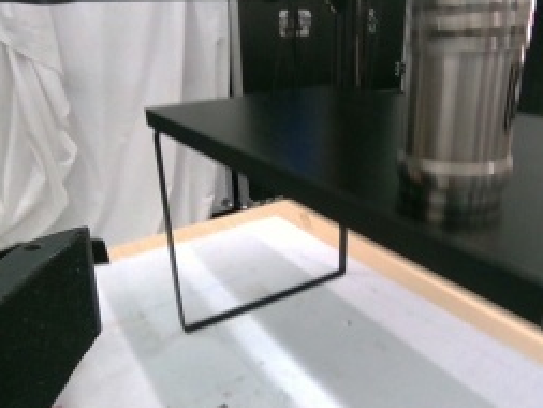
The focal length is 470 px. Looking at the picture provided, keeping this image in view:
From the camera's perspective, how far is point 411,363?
0.403 metres

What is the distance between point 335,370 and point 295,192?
9.49 inches

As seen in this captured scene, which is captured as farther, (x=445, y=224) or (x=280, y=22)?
(x=280, y=22)

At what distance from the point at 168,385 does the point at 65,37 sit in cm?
157.7

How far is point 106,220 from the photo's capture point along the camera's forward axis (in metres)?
1.878

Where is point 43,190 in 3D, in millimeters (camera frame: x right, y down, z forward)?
(-815, -49, 1682)

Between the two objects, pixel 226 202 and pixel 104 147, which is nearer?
pixel 104 147

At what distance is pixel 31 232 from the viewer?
66.62 inches

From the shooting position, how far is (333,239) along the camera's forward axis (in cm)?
64.0

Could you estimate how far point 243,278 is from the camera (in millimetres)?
553

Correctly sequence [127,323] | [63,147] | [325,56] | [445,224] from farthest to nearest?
[325,56] > [63,147] > [127,323] > [445,224]

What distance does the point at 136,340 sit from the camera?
0.452m

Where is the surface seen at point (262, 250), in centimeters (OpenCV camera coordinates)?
(-1.1, 6.1, 61.7)

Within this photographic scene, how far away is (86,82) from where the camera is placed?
1.726m

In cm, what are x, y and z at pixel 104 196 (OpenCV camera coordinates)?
(-66.4, -2.9, 186.4)

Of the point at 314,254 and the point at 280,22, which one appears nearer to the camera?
the point at 314,254

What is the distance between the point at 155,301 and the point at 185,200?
1.483m

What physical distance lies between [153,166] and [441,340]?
1.638m

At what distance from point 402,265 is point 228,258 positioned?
21.8cm

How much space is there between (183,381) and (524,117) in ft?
1.099

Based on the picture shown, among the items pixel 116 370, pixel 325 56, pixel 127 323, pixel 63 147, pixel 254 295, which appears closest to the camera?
pixel 116 370

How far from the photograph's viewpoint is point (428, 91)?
6.32 inches

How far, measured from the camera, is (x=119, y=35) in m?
1.744
